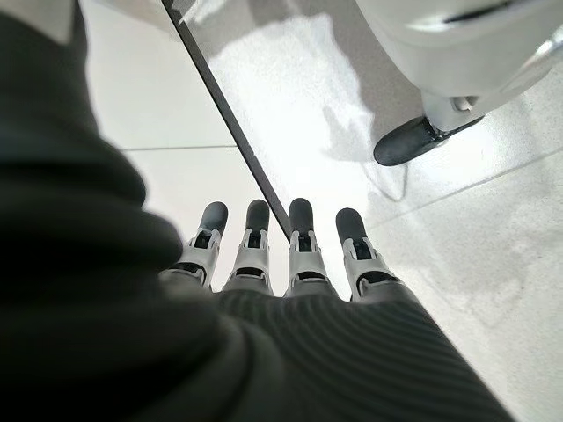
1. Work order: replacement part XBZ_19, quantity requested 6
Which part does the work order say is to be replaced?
The work order asks for replacement part XBZ_19.
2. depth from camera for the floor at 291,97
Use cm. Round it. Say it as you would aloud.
Fifty-seven centimetres
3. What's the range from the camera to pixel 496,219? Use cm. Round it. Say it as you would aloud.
Forty-seven centimetres
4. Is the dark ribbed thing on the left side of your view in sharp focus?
No, it's blurry, while the fingers further away look sharper.
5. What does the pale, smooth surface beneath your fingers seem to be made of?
It seems to be made of tiles or stone-like slabs, with thin seams between them.
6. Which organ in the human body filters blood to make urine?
The kidney
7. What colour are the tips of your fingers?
Black or dark grey
